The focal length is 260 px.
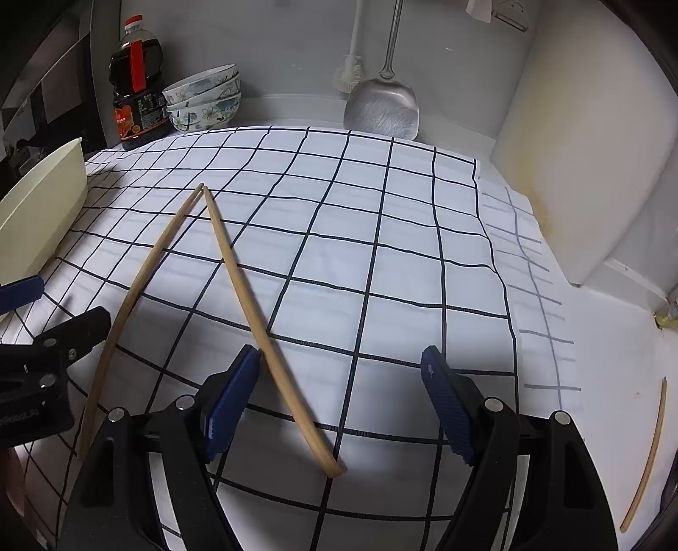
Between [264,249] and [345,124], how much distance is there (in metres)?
0.219

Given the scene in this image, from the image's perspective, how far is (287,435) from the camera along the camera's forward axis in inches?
3.96

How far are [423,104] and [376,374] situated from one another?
39.2cm

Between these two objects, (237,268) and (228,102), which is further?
(228,102)

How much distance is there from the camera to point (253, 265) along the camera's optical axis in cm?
15.6

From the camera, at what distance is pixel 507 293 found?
0.152m

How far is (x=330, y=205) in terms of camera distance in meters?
0.199

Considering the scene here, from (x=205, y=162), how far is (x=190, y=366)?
23.0 cm

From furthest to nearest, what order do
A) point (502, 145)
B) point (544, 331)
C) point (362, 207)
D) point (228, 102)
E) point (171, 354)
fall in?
point (502, 145), point (228, 102), point (362, 207), point (544, 331), point (171, 354)

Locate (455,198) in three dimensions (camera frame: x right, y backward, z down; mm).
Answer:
(111, -224, -88)

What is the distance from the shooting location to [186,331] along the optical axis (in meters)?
0.124

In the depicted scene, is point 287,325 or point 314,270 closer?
point 287,325

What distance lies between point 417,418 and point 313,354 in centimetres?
6.0

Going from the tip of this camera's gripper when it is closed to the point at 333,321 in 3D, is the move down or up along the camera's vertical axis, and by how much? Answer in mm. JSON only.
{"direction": "up", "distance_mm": 19}

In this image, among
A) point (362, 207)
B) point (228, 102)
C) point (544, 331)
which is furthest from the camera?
point (228, 102)

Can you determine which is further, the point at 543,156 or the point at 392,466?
the point at 543,156

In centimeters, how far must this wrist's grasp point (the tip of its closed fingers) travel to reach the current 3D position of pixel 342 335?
1.4

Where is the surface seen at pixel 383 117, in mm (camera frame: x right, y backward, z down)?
(50, -258, -204)

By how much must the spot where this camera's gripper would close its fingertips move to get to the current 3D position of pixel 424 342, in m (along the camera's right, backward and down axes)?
(0.044, -0.004, -0.008)

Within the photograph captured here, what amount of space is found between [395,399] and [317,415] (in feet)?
0.122

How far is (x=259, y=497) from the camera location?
80 mm

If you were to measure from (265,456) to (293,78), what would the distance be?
0.452m

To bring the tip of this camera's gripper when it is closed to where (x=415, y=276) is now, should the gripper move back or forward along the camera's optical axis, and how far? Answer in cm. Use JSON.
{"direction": "forward", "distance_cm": 3.0}

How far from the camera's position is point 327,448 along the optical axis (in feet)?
0.322

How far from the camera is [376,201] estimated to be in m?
0.209

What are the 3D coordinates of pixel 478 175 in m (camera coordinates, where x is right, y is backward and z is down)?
(0.151, -0.237, -0.125)

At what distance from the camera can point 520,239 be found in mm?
208
